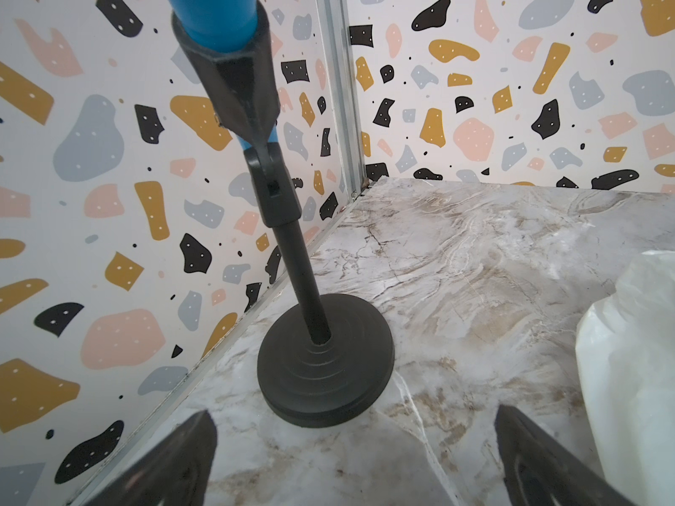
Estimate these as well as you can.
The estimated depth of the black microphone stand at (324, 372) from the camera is two hundred eight millimetres.
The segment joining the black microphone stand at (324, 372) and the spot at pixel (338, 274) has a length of one hundred thirty-one millimetres.
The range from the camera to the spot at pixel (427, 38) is three hundred eighty-nine millimetres.
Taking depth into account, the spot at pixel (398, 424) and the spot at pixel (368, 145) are four hundred thirty-eight millimetres apart.
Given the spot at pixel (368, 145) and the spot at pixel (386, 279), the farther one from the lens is the spot at pixel (368, 145).
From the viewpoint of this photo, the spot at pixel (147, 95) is two hundred sixty millimetres away.
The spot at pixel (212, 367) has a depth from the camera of two hundred fifty-seven millimetres.
